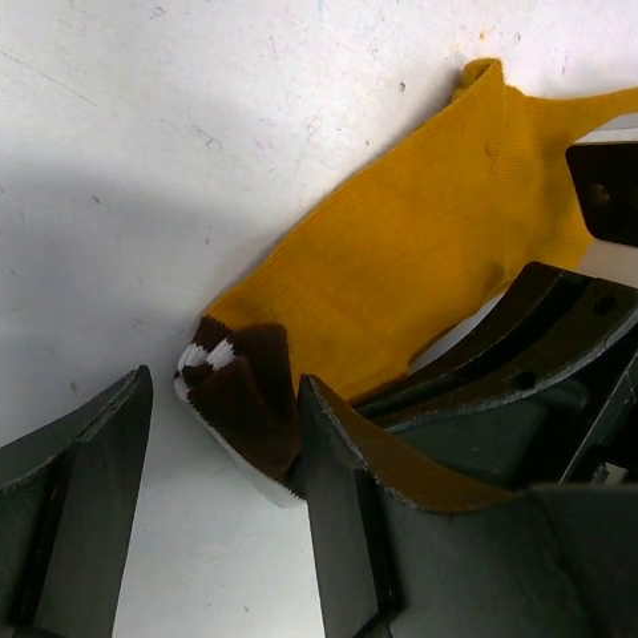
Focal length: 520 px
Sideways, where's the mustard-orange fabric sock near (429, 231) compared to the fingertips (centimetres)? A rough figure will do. 7 right
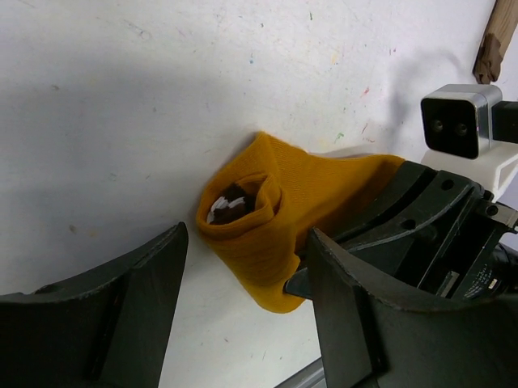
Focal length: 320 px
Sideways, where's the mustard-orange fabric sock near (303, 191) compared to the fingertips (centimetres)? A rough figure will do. 3 right
